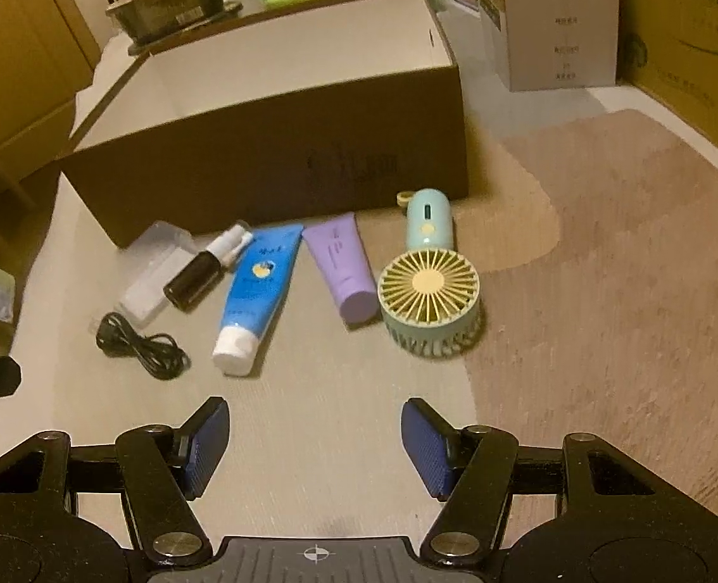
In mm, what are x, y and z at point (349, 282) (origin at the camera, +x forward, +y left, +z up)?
(306, 6, 6)

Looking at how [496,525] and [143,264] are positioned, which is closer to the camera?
[496,525]

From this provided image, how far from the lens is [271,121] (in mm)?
320

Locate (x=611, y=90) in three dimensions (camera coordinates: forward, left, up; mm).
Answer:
(445, -289, 223)

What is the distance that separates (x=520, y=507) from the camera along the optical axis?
0.209 m

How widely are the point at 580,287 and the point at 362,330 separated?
15.4 centimetres

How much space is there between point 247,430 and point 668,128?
475 millimetres

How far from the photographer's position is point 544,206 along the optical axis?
0.353 meters

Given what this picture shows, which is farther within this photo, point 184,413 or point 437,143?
point 437,143

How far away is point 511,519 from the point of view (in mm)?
210

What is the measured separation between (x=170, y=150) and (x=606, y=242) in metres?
0.341

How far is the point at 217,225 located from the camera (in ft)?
1.324

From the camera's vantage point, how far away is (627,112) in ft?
1.361

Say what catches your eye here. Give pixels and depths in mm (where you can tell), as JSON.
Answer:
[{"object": "brown open box", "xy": [267, 154], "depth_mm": 344}, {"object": "black USB cable", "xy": [142, 344]}, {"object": "purple tube", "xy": [344, 268], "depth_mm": 317}, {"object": "small black spray bottle", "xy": [203, 273], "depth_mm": 360}, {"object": "blue tube", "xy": [255, 292], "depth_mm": 338}, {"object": "white carton", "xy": [552, 1], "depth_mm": 383}]

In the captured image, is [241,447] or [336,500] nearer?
[336,500]

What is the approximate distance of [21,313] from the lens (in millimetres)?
413

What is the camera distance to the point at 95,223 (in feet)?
1.562

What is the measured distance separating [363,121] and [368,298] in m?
0.126
